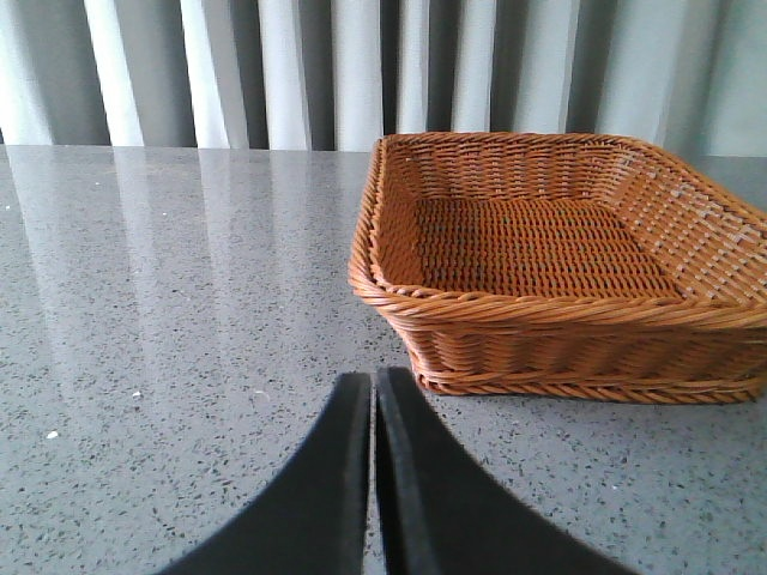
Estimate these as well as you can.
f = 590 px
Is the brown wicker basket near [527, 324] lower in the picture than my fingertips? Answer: No.
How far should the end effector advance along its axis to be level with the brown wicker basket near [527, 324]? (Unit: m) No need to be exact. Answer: About 0.13m, forward only.
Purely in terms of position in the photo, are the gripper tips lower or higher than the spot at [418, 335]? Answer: In the photo, the gripper tips appear lower than the spot at [418, 335].
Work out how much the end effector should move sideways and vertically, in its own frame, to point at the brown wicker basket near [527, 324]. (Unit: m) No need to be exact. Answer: It's 0.06m to the right and 0.04m down in the gripper's frame.
